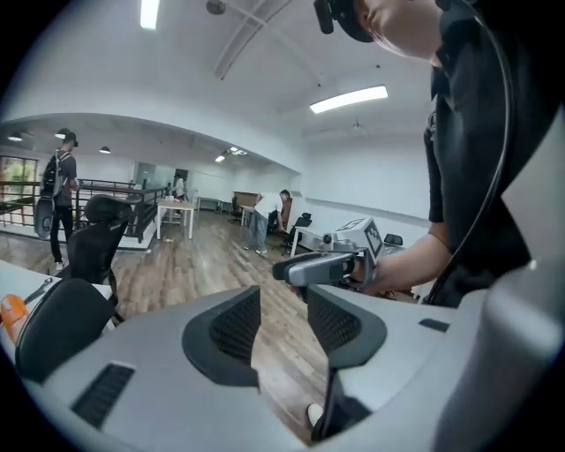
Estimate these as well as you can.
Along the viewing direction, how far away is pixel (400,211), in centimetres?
197.9 centimetres

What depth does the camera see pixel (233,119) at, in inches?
83.5 inches

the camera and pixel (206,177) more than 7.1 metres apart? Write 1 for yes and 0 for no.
0

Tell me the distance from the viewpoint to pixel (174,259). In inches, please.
69.4 inches

